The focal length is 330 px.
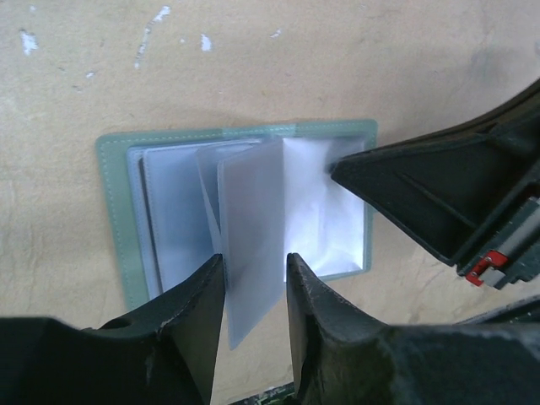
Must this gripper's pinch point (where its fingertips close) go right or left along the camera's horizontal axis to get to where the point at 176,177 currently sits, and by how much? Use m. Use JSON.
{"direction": "left", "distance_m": 0.042}

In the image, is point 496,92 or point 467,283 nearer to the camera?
point 496,92

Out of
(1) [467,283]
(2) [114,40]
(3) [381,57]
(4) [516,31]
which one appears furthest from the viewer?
(1) [467,283]

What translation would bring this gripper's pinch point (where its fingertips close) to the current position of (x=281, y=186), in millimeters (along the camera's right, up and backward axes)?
(12, 36, -42)

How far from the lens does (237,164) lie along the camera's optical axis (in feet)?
0.48

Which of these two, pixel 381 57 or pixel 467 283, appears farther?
pixel 467 283

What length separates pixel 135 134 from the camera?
0.15 metres

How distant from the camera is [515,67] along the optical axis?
245mm

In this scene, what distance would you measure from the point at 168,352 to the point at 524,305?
0.43 m

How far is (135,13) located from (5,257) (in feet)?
0.41

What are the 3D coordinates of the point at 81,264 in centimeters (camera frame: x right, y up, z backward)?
(-9.6, -2.9, -16.2)

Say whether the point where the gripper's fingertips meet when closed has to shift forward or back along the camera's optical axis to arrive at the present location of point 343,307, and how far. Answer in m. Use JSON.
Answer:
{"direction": "back", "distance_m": 0.063}

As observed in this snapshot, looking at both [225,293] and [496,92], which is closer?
[225,293]

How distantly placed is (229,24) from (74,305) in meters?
0.16

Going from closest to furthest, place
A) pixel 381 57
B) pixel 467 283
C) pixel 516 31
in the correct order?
pixel 381 57 → pixel 516 31 → pixel 467 283

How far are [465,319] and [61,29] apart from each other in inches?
15.18

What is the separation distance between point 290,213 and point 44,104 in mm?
134

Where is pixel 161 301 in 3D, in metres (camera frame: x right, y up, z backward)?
(-0.031, -0.026, -0.089)

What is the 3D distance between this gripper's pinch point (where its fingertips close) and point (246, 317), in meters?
0.05

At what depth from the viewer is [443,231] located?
16.6cm

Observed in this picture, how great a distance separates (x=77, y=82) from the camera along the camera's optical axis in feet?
0.46

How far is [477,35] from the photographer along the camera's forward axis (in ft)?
0.72

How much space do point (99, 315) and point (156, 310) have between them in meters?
0.12

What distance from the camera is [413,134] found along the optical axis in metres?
0.22

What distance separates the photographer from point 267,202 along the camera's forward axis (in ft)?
0.58

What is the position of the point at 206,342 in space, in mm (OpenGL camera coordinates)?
(-20, -41, -97)

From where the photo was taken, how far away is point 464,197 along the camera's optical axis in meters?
0.15
